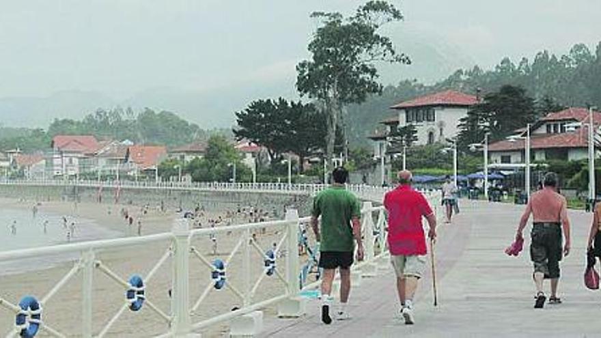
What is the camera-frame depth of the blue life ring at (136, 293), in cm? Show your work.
Edges: (134, 274), (136, 311)
Real size across the line of sight ≈ 28.7 cm
Apparent size = √((136 - 134)² + (311 - 274)²) = 37 px
Focal length ≈ 1030 px
Distance = focal length × real size / apparent size = 1030 × 28.7 / 37 = 798.9 cm
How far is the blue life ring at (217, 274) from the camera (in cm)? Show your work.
Edges: (217, 258), (219, 289)
Real size across the line of sight ≈ 29.9 cm
Apparent size = √((219 - 217)² + (289 - 258)²) = 31 px
Distance = focal length × real size / apparent size = 1030 × 29.9 / 31 = 993.5 cm
